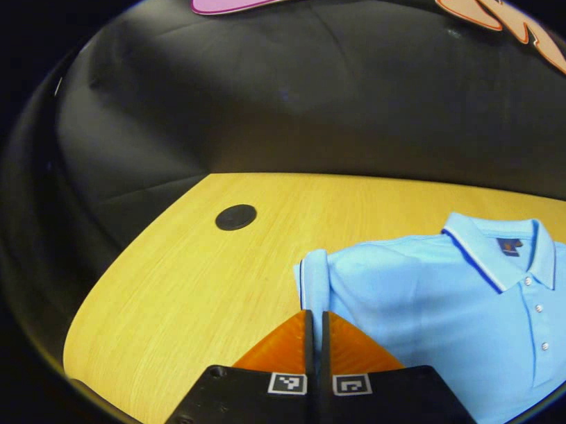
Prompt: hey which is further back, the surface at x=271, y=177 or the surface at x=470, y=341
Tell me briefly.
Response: It would be the surface at x=271, y=177.

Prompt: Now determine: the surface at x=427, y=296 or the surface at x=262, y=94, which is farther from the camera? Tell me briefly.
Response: The surface at x=262, y=94, by depth.

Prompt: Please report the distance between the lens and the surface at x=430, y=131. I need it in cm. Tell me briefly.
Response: About 22.1 cm from the camera.

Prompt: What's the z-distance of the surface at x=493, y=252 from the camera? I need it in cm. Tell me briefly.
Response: Maybe 13.4 cm.

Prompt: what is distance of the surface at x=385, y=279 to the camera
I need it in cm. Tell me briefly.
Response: It's 14.9 cm away.

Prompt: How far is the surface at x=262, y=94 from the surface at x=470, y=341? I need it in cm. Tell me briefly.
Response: About 36.0 cm.

